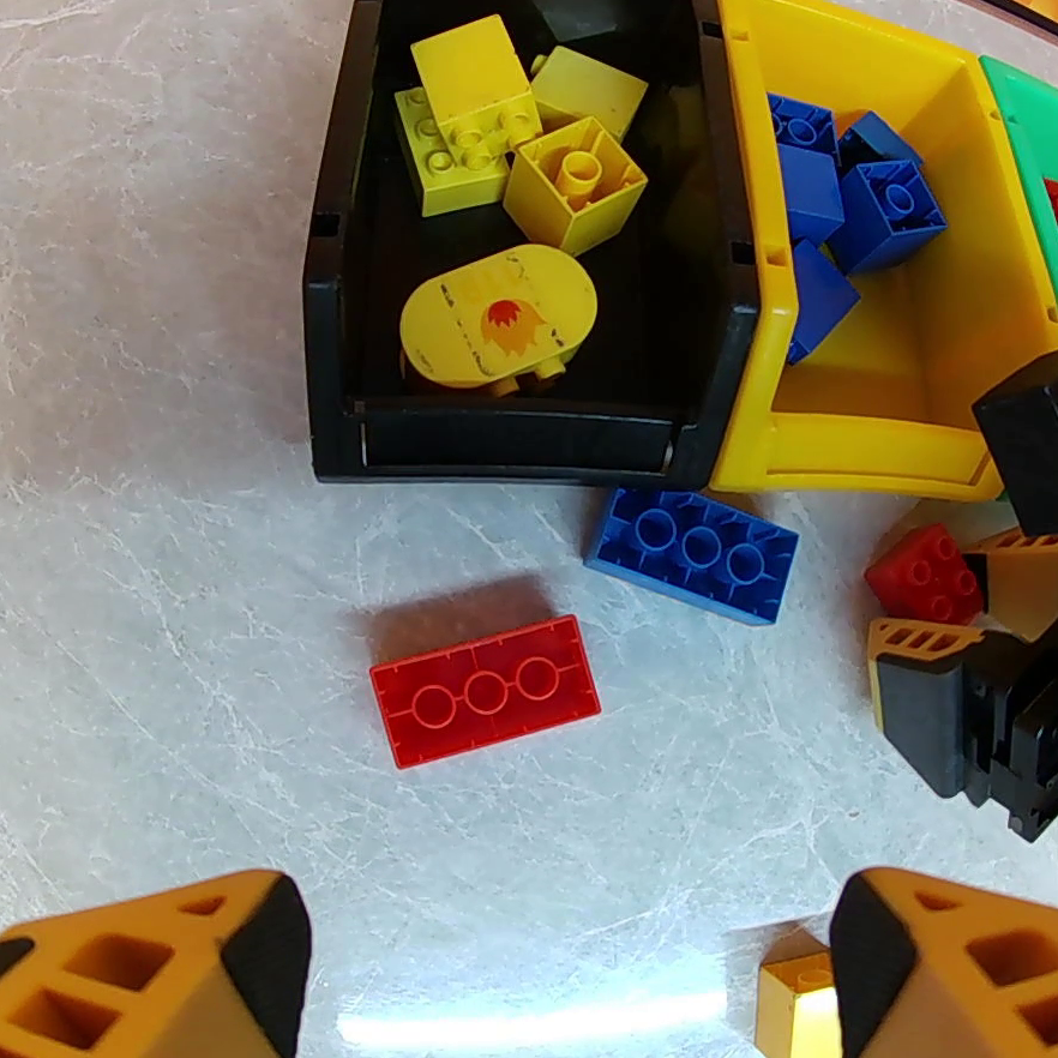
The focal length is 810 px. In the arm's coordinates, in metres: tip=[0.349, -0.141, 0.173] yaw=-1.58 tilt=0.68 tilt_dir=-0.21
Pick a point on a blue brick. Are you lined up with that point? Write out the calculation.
Blue brick: pixel (684, 545)
Where the gripper would land, going straight down: (431, 748)
Offset right in the picture ≈ 0.078 m
Offset up in the picture ≈ 0.062 m
Picture right, in the arm's axes = (cos(yaw), sin(yaw)) = (cos(-1.58), sin(-1.58)) = (-0.009, -1.000)
Picture up, in the arm's axes = (-sin(yaw), cos(yaw)) = (1.000, -0.009)
Move = offset right × picture right + offset up × picture up = 0.078 × (-0.009, -1.000) + 0.062 × (1.000, -0.009) = (0.061, -0.079) m
New position = tip + move = (0.349, -0.141) + (0.061, -0.079) = (0.410, -0.220) m
Length of the move = √(0.061² + (-0.079)²) = 0.100 m
Lined up (within 0.02 m)? 0.100 ≥ 0.02, so no
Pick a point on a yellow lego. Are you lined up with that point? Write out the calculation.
Yellow lego: pixel (572, 191)
Where the gripper would land, going straight down: (431, 748)
Offset right in the picture ≈ 0.040 m
Offset up in the picture ≈ 0.175 m
Picture right, in the arm's axes = (cos(yaw), sin(yaw)) = (cos(-1.58), sin(-1.58)) = (-0.009, -1.000)
Picture up, in the arm's axes = (-sin(yaw), cos(yaw)) = (1.000, -0.009)
Move = offset right × picture right + offset up × picture up = 0.040 × (-0.009, -1.000) + 0.175 × (1.000, -0.009) = (0.175, -0.042) m
New position = tip + move = (0.349, -0.141) + (0.175, -0.042) = (0.524, -0.183) m
Length of the move = √(0.175² + (-0.042)²) = 0.180 m
Lined up (within 0.02 m)? 0.180 ≥ 0.02, so no
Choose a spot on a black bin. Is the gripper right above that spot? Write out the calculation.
Black bin: pixel (636, 413)
Where the gripper would land, going straight down: (431, 748)
Offset right in the picture ≈ 0.056 m
Offset up in the picture ≈ 0.097 m
Picture right, in the arm's axes = (cos(yaw), sin(yaw)) = (cos(-1.58), sin(-1.58)) = (-0.009, -1.000)
Picture up, in the arm's axes = (-sin(yaw), cos(yaw)) = (1.000, -0.009)
Move = offset right × picture right + offset up × picture up = 0.056 × (-0.009, -1.000) + 0.097 × (1.000, -0.009) = (0.096, -0.057) m
New position = tip + move = (0.349, -0.141) + (0.096, -0.057) = (0.445, -0.198) m
Length of the move = √(0.096² + (-0.057)²) = 0.112 m
Lined up (within 0.02 m)? 0.112 ≥ 0.02, so no
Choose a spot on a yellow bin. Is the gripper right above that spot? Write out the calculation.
Yellow bin: pixel (978, 289)
Where the gripper would land, going straight down: (431, 748)
Offset right in the picture ≈ 0.195 m
Offset up in the picture ≈ 0.156 m
Picture right, in the arm's axes = (cos(yaw), sin(yaw)) = (cos(-1.58), sin(-1.58)) = (-0.009, -1.000)
Picture up, in the arm's axes = (-sin(yaw), cos(yaw)) = (1.000, -0.009)
Move = offset right × picture right + offset up × picture up = 0.195 × (-0.009, -1.000) + 0.156 × (1.000, -0.009) = (0.154, -0.196) m
New position = tip + move = (0.349, -0.141) + (0.154, -0.196) = (0.503, -0.337) m
Length of the move = √(0.154² + (-0.196)²) = 0.249 m
Lined up (within 0.02 m)? 0.249 ≥ 0.02, so no
